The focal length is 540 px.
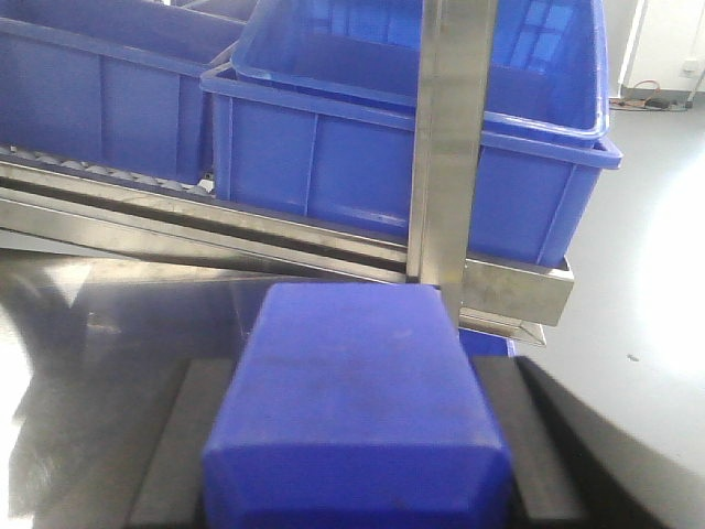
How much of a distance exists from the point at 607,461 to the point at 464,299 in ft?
1.969

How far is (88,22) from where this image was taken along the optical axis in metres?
0.857

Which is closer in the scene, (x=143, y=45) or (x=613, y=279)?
(x=143, y=45)

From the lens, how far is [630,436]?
8.4cm

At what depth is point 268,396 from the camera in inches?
3.31

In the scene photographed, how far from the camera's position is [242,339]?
1.734 ft

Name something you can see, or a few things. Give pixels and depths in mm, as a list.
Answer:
- blue bin (364, 164): 643 mm

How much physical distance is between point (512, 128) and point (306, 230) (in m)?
0.262

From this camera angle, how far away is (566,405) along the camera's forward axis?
0.300ft

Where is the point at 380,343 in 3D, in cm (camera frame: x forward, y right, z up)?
(9.8, 0.5, -1.8)

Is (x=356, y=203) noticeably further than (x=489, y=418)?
Yes

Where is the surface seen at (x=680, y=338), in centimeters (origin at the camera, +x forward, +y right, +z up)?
(171.5, 101.8, -29.0)

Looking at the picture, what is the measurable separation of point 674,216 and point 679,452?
4.945 feet

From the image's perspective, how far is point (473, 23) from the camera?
1.588 feet

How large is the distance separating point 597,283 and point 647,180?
4.028 feet

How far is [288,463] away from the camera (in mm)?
74

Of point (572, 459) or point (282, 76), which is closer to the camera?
point (572, 459)

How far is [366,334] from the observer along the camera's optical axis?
10.1 centimetres
